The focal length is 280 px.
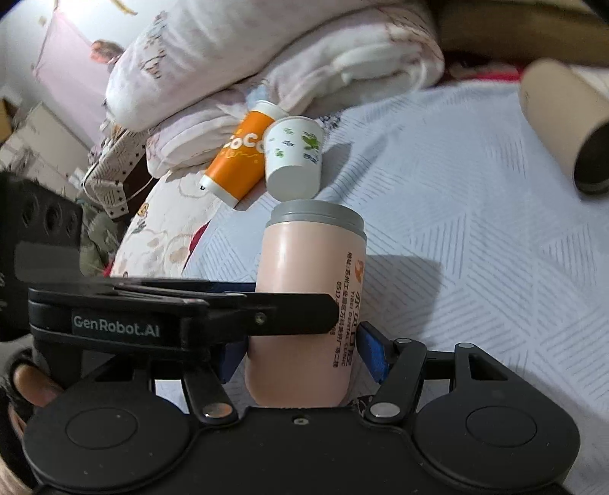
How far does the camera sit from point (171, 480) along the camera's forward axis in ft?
0.117

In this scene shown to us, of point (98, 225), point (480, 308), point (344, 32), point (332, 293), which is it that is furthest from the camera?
point (98, 225)

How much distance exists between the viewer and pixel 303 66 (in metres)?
0.307

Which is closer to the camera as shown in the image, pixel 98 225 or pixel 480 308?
pixel 480 308

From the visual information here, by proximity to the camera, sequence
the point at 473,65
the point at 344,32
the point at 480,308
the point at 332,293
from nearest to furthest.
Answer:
the point at 332,293 < the point at 480,308 < the point at 344,32 < the point at 473,65

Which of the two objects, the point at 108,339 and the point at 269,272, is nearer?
the point at 108,339

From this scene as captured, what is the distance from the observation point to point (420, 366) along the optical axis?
0.076m

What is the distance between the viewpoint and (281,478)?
0.128 feet

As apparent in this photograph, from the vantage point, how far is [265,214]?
314mm

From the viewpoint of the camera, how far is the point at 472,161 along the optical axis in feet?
0.645

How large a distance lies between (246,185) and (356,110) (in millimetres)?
168

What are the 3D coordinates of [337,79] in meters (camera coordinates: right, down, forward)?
(0.049, -0.241, 0.310)

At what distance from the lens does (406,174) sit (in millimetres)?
229

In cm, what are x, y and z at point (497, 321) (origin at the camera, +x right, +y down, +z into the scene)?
(11.4, 3.3, 13.2)

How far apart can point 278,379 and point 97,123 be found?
2273 millimetres

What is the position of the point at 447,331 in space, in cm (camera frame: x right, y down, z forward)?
(8.7, 3.9, 14.7)

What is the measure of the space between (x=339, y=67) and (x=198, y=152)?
32.3cm

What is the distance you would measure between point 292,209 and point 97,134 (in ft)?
7.583

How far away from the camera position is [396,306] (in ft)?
0.571

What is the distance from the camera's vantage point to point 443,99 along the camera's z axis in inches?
9.86

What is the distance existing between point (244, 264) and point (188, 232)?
0.193m

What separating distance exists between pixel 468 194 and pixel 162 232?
1.619 ft
